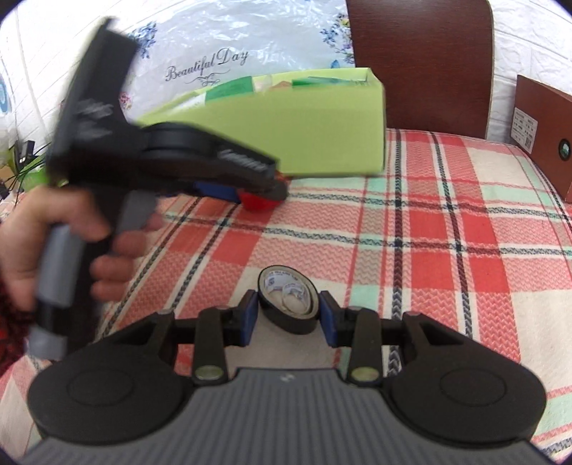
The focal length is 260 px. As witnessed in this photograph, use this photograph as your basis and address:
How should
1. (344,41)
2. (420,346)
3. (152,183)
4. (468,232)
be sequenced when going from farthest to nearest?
(344,41) > (468,232) > (152,183) > (420,346)

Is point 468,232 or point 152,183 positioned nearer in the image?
point 152,183

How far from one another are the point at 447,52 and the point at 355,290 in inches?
13.39

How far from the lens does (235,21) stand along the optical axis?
0.995 ft

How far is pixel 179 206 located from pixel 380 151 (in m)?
0.217

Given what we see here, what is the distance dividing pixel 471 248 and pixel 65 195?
0.259 m

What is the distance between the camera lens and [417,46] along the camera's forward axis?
262 millimetres

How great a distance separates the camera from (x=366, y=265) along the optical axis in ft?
0.609

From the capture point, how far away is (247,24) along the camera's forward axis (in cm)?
30.3

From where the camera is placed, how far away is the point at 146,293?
0.193m

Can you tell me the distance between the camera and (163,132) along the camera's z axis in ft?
0.324

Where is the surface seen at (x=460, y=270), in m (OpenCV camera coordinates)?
(0.128, 0.028, 0.164)

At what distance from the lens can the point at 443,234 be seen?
0.624 feet

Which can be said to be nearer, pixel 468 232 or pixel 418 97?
pixel 468 232

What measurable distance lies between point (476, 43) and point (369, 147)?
0.836 feet

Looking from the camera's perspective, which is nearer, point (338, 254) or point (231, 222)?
point (338, 254)

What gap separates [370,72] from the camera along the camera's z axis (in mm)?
276

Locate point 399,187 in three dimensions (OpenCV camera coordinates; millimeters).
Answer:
(111, -44, 241)

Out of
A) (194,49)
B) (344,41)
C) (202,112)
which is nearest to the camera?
(202,112)

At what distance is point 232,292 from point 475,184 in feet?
0.836

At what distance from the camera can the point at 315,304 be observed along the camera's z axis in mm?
124

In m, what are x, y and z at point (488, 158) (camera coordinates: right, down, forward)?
(0.250, -0.091, 0.249)

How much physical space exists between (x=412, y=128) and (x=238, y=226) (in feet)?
0.972
